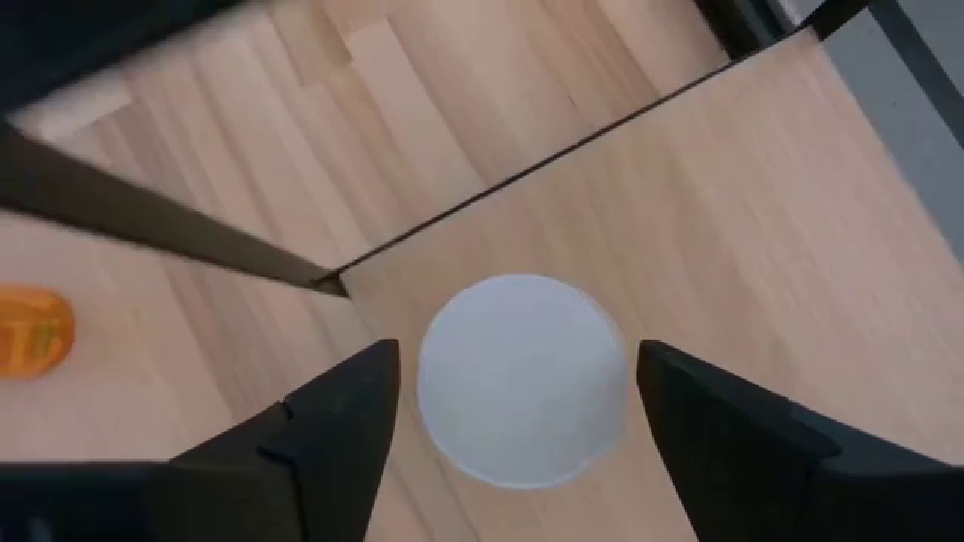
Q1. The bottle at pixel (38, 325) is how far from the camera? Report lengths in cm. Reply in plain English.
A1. 19.1 centimetres from the camera.

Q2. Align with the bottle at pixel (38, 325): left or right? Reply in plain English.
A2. Left, I think.

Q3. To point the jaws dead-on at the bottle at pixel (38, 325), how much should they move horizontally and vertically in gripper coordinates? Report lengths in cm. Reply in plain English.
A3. Shift 18.6 centimetres to the left and 3.1 centimetres down.

